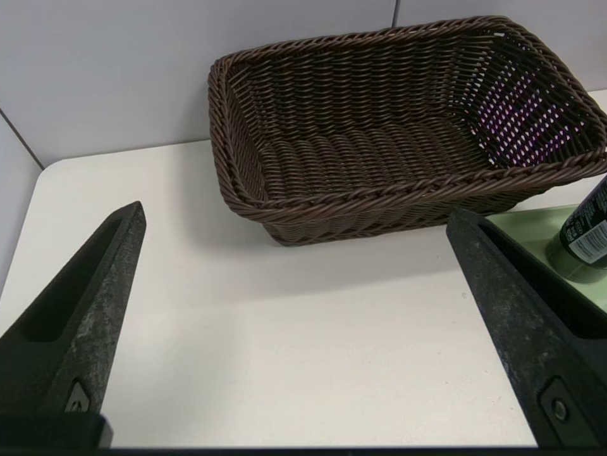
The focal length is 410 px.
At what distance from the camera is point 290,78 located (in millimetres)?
401

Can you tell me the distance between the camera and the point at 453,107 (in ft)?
1.509

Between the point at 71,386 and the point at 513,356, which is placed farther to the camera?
the point at 513,356

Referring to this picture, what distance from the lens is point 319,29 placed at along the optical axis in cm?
38.8

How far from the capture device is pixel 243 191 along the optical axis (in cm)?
29.0

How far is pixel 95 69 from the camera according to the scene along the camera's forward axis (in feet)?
1.233

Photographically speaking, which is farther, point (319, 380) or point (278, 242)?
point (278, 242)

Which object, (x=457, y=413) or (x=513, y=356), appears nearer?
(x=513, y=356)

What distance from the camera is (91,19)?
340 mm

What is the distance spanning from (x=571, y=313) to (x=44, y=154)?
20.18 inches

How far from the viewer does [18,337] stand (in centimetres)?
6.8

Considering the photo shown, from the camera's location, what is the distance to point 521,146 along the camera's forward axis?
15.46 inches

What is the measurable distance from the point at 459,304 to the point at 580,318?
10.89 inches

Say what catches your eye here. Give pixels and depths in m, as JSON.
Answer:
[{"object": "brown basket", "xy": [404, 126], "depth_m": 0.458}]

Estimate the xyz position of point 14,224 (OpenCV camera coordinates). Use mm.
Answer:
(-299, -3, 392)

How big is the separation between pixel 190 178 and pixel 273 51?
155mm

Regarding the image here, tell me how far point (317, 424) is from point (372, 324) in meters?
0.088

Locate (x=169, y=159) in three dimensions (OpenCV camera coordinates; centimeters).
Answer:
(-15.3, -7.8, 44.9)
